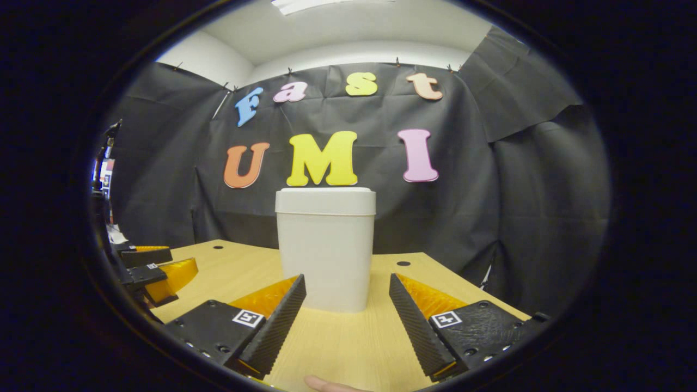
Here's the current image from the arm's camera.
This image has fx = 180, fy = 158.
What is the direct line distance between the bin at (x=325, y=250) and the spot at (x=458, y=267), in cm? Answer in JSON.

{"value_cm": 74.7}

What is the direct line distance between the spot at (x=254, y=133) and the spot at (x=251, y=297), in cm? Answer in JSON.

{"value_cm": 106.0}

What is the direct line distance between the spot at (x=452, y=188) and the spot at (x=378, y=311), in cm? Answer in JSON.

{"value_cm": 67.1}

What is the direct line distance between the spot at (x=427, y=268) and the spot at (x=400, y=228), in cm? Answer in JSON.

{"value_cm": 25.2}

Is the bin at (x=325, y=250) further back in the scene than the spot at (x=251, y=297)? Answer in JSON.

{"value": true}

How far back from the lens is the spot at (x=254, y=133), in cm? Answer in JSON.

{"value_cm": 85.0}

